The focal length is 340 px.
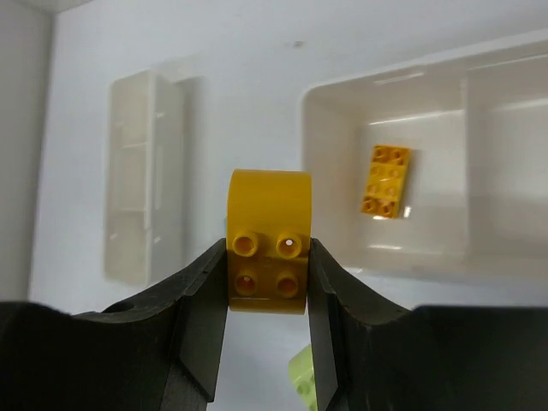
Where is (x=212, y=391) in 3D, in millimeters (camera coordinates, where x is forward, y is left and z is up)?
(107, 22, -61)

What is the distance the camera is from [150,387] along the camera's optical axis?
0.209ft

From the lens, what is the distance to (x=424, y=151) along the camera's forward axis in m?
0.297

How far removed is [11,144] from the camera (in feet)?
2.104

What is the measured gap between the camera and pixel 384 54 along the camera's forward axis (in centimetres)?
32.1

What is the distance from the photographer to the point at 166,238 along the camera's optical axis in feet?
1.379

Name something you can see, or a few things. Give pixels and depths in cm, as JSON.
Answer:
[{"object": "yellow-orange brick", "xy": [268, 239], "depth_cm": 12.5}, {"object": "wide tray", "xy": [342, 94], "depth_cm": 26.9}]

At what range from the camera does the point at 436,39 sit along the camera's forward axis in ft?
0.977

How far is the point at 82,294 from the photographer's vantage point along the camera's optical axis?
22.55 inches

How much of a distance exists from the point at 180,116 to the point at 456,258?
14.35 inches

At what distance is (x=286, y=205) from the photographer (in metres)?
0.125

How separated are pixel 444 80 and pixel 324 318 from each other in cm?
22.1

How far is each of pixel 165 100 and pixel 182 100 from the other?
0.034 m

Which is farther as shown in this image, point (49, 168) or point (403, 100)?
point (49, 168)

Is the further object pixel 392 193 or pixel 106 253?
pixel 106 253

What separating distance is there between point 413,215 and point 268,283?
21.1 cm

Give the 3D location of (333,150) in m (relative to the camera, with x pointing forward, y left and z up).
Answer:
(0.292, -0.045, 0.046)

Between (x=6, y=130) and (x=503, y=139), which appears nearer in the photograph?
(x=503, y=139)
